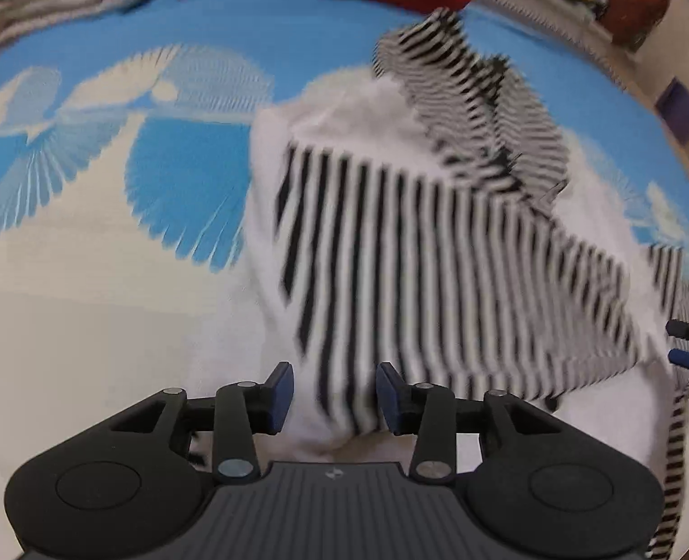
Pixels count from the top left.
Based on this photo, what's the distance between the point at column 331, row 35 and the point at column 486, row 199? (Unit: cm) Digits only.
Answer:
32.6
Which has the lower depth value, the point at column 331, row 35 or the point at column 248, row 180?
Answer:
point at column 248, row 180
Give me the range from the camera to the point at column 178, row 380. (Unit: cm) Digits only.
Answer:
19.7
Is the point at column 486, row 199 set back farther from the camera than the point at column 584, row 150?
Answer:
No
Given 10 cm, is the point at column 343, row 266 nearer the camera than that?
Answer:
No
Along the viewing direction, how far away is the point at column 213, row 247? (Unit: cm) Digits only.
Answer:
23.8
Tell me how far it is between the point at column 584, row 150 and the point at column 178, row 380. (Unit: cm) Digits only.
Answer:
58.9
